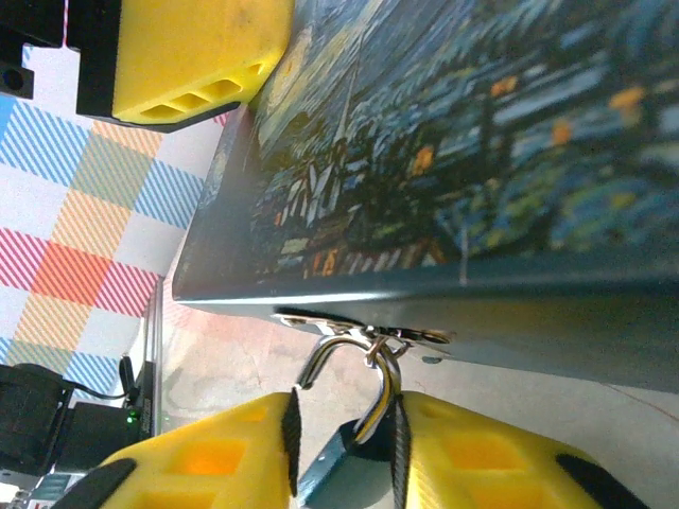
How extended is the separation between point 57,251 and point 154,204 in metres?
0.154

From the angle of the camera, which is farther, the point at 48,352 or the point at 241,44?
the point at 48,352

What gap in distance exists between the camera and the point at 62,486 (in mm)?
358

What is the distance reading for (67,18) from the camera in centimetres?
13.3

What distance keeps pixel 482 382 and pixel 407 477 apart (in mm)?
58

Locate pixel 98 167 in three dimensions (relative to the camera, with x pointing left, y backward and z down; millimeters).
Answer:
(335, -586, -126)

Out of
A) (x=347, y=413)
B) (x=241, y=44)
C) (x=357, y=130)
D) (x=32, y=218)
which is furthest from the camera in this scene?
(x=32, y=218)

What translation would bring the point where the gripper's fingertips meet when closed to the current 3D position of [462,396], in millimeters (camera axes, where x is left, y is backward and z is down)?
(-35, -26, 5)

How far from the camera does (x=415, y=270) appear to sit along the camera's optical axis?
4.4 cm

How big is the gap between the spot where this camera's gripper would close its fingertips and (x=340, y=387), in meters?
0.078

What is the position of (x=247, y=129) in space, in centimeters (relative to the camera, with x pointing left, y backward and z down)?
(2.6, -12.4, -3.7)

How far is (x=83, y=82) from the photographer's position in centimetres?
13.1

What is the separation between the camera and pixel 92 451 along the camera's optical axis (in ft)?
1.200

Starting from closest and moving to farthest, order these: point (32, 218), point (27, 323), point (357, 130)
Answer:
point (357, 130), point (32, 218), point (27, 323)

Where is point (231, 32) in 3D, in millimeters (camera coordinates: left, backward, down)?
(28, -112, -60)

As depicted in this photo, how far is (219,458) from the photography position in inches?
2.89

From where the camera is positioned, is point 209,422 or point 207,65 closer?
point 209,422

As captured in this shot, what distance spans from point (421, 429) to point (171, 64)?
11.6cm

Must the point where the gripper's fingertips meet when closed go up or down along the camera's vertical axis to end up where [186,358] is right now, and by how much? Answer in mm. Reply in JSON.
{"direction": "down", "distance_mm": 58}

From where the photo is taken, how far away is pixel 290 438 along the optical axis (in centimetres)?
8.1

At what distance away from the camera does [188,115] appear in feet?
0.449

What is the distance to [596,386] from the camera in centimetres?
9.1

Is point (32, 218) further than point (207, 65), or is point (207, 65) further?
point (32, 218)

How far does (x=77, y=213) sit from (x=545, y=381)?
66.1 cm

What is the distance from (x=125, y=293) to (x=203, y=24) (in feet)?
2.106

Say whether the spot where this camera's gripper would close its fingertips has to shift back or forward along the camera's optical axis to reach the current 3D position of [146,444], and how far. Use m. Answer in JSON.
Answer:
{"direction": "back", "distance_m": 0.024}

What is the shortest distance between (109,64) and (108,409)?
1.215 ft
